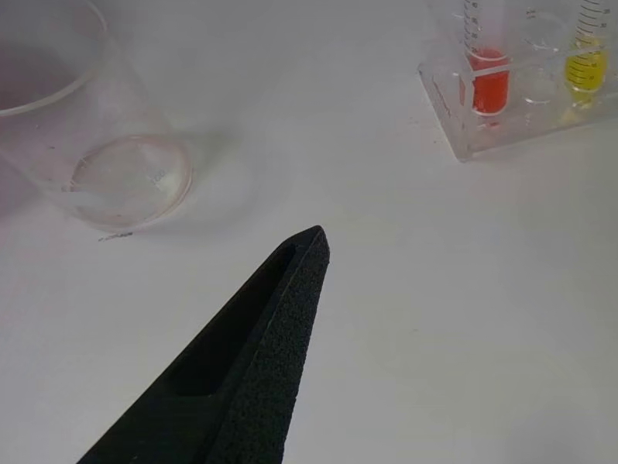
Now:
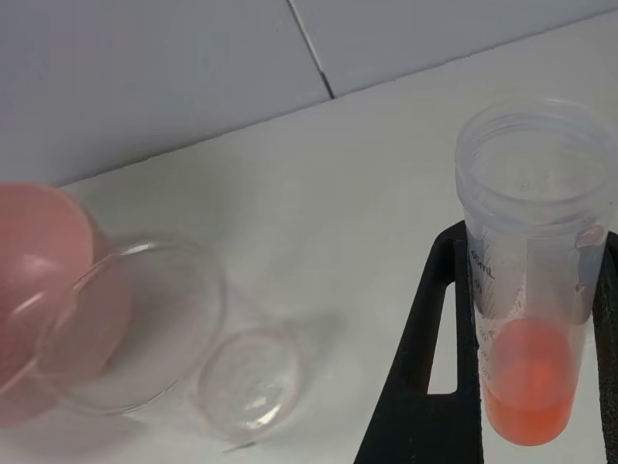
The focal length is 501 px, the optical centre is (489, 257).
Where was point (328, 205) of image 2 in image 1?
[220, 35]
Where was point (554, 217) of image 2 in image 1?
out of view
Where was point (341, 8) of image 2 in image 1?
out of view
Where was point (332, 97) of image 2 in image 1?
out of view
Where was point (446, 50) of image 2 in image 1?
out of view
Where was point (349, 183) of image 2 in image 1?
[242, 18]
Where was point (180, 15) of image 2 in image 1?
out of view
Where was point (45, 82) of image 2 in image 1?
out of view
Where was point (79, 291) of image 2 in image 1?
out of view
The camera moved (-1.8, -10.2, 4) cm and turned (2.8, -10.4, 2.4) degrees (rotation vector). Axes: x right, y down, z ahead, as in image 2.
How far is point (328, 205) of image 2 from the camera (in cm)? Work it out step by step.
Match in image 1: (220, 35)
Lens distortion: small
With the camera's turn undone = (220, 35) rotated by (-2.8, 10.4, -2.4) degrees = (324, 88)
Shift in y = 88 - 205 = -117 px
Pixels from centre = 88 - 257 = -169 px
Depth = (focal length × move down - pixels from centre × move ahead) / shift = (501 × (-10.2) - (-169) × 4) / (-117) = (-5110.2 - (-676)) / (-117) = -4434.2 / (-117) = 37.9 cm
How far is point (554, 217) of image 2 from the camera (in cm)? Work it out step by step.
Match in image 1: out of view, so can't triangulate
Estimated depth ≈ 9.8 cm
